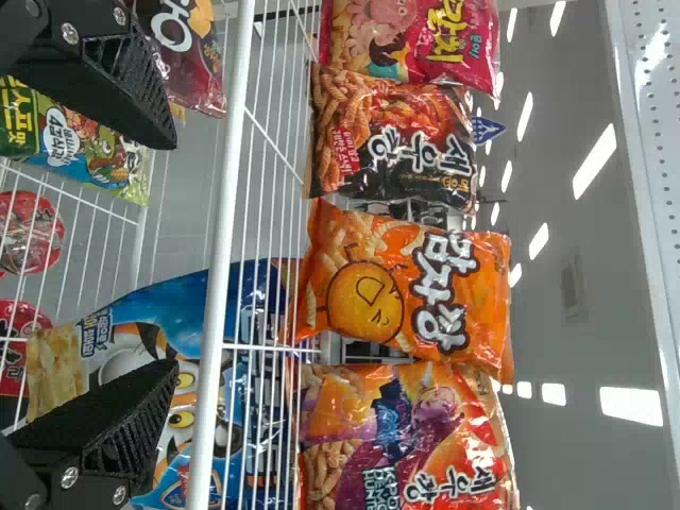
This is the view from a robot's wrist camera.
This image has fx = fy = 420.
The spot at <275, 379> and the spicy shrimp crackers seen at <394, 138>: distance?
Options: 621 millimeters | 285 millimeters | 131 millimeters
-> 285 millimeters
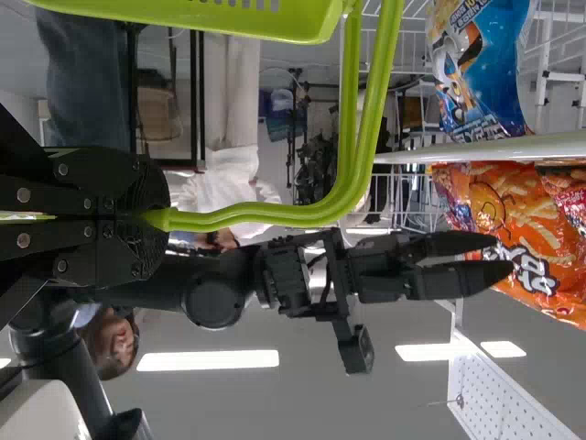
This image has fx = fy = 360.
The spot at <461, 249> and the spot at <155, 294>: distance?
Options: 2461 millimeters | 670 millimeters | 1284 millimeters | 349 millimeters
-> 349 millimeters
